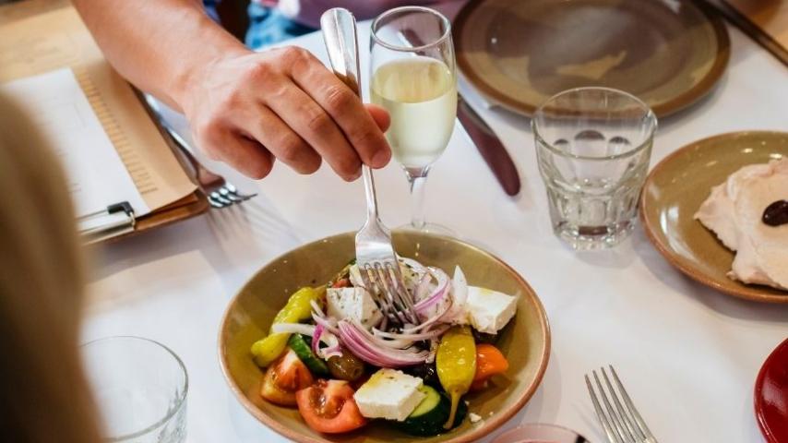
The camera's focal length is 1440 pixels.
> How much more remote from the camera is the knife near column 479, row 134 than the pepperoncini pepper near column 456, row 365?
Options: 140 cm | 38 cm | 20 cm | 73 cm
20 cm
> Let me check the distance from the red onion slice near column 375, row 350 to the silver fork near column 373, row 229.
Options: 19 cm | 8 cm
8 cm
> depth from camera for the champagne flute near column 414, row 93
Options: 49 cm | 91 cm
91 cm
